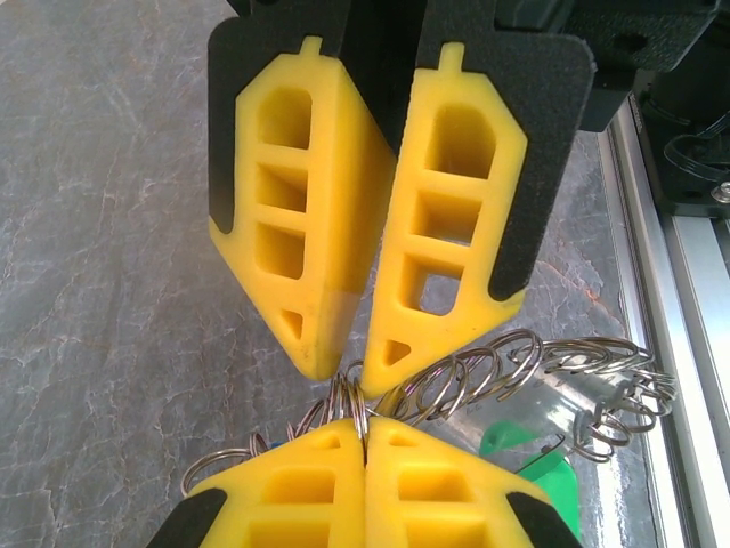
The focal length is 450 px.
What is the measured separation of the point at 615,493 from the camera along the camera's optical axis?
0.20 metres

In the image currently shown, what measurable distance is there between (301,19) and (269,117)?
17 mm

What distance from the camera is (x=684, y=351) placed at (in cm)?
23.4

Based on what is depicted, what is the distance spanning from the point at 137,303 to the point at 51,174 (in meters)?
0.17

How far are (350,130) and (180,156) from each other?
1.059ft

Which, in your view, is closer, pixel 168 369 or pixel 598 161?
pixel 168 369

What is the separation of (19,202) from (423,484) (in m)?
0.41

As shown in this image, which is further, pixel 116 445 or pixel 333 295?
pixel 116 445

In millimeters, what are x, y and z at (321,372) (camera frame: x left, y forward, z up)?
(8, 94, -20)

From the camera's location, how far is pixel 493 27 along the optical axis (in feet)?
0.21

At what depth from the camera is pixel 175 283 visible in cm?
29.0

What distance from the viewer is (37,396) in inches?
9.98

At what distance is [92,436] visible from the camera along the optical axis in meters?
0.24

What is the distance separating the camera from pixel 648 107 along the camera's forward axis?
1.047 feet

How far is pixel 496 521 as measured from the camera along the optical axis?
5.7cm

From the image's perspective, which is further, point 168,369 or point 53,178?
point 53,178

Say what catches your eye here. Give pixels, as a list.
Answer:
- keyring (513, 365)
- green key (562, 485)

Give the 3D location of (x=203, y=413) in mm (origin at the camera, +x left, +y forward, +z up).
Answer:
(83, 238, -74)
